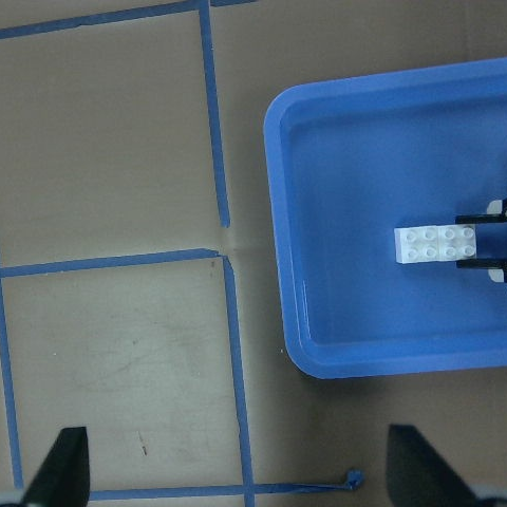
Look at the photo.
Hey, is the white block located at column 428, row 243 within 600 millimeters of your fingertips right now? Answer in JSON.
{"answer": true}

